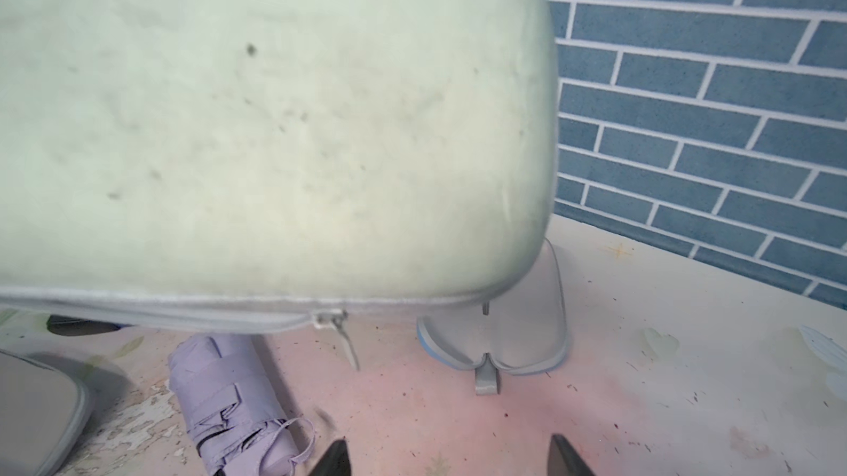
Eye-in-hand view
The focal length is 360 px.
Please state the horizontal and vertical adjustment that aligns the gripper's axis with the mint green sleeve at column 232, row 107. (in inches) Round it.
left: 2 in / up: 3 in
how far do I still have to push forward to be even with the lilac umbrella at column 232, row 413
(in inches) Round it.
6 in
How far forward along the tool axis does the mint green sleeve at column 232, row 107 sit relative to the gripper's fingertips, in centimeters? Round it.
2 cm
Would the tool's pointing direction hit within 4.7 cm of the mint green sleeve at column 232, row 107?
no
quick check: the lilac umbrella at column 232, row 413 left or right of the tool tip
left
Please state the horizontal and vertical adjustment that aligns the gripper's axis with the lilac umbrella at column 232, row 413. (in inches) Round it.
left: 7 in / down: 6 in
